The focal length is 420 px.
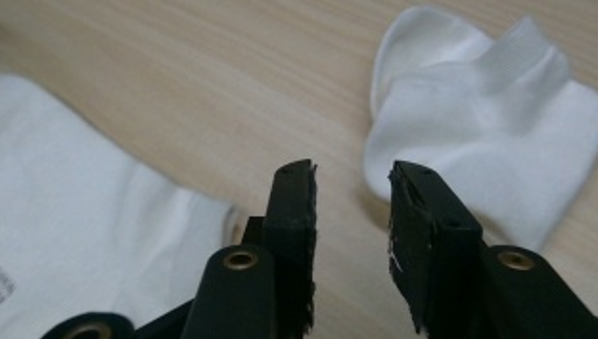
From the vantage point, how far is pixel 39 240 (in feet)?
0.517

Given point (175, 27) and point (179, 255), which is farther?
point (175, 27)

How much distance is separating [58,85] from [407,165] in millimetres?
175

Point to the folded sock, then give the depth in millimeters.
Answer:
(485,119), 158 millimeters

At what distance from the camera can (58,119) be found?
0.576 ft

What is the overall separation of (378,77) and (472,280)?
10.8cm

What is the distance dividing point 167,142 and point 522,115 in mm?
143

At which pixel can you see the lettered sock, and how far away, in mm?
(33, 217), 162 mm

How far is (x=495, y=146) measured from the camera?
0.508ft

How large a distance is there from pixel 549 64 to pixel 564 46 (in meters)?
0.058

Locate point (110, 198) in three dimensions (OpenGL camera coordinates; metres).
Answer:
(-0.071, -0.011, -0.160)

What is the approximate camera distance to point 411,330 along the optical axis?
0.441 feet

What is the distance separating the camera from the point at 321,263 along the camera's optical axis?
147 mm

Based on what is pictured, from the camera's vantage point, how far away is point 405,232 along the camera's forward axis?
0.085 meters

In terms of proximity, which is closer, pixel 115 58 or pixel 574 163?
pixel 574 163

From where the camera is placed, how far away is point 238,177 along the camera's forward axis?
16.7 cm

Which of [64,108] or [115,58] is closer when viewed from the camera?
[64,108]

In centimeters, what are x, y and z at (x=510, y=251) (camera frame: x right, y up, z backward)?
(3.7, -1.4, -7.0)

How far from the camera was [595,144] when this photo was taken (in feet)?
0.494
